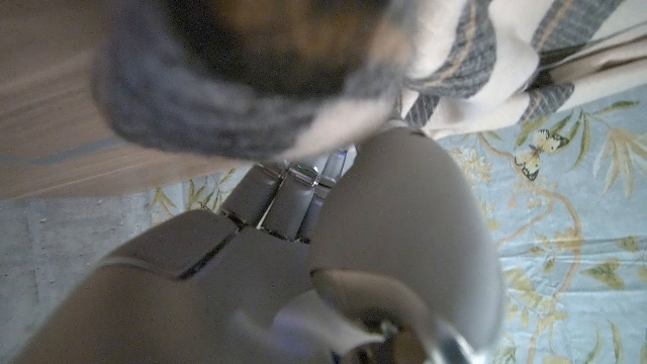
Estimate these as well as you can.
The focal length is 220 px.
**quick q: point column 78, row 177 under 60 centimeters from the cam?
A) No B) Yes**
B

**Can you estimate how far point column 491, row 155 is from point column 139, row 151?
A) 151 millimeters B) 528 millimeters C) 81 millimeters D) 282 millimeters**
B

